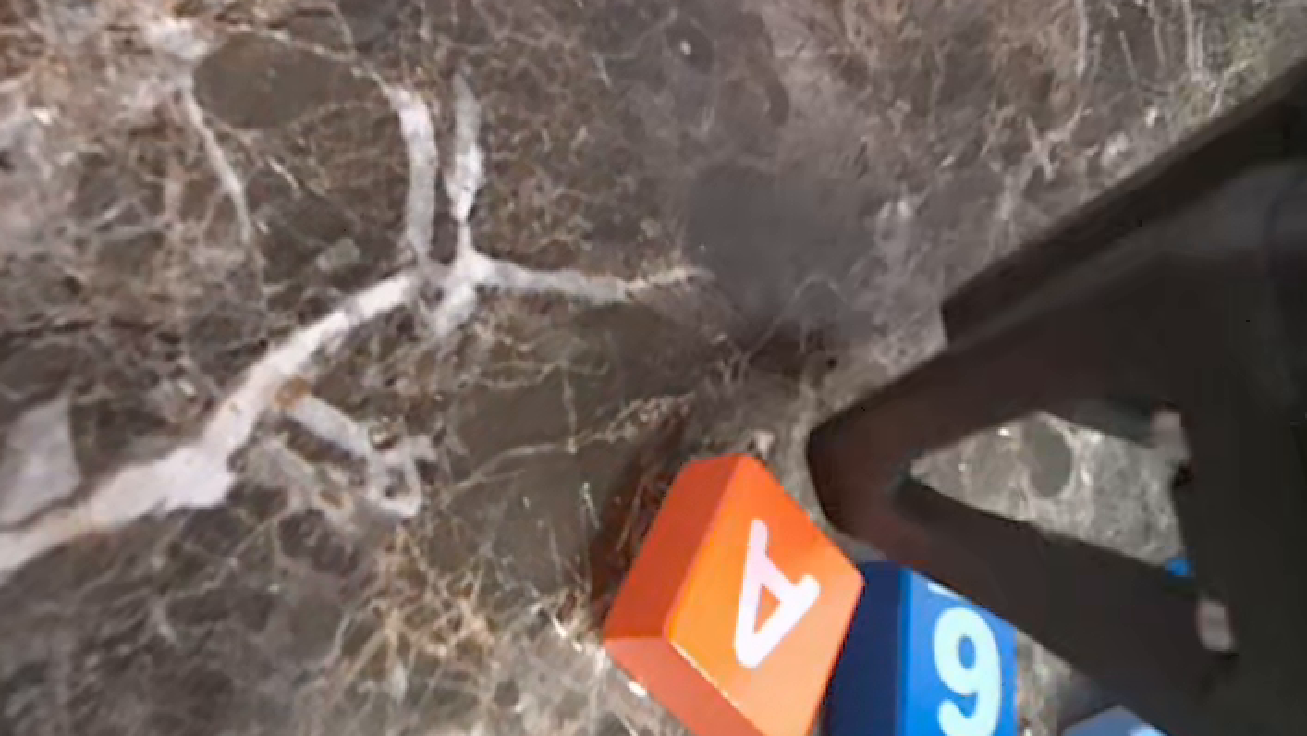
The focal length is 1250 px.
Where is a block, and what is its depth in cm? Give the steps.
Pixel: (736, 592)
Opposite edges: (637, 561), (839, 657)
Apparent size = √((839 − 637)² + (657 − 561)²) = 224 px
Physical size ≈ 3.2 cm
Distance = focal length × physical size ÷ apparent size = 1250 × 3.2 ÷ 224 = 17.9 cm
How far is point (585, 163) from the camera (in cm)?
18.7
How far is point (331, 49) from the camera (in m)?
0.163
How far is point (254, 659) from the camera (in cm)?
14.2
